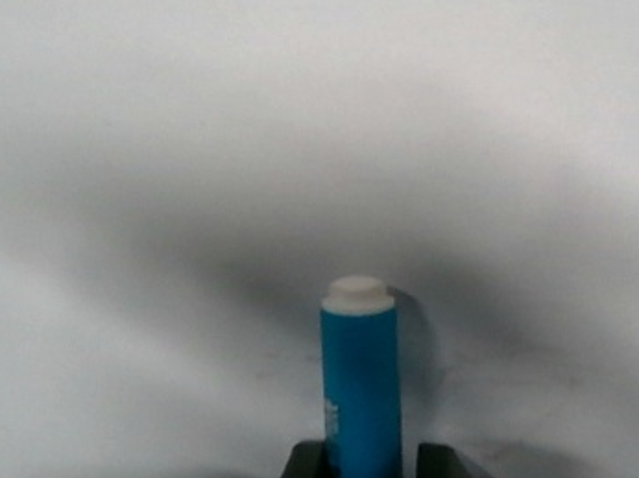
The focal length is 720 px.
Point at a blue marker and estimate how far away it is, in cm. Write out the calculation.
Pixel: (361, 416)
Opposite edges: (336, 475), (401, 473)
Size in the image = √((401 − 336)² + (475 − 473)²) = 65 px
Physical size ≈ 1.3 cm
Distance from the camera = focal length × physical size ÷ size in the image = 720 × 1.3 ÷ 65 = 14.4 cm
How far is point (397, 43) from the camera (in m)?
0.150
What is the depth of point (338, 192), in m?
0.153
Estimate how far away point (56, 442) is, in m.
0.160
